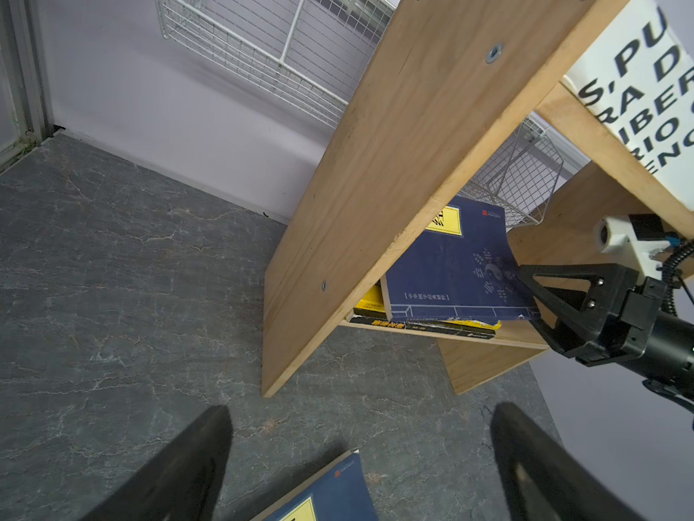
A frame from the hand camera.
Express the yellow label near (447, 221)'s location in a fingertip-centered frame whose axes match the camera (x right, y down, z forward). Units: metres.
(0.101, -0.087, 0.225)
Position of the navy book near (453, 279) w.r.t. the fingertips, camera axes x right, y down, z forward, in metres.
(0.096, -0.030, 0.193)
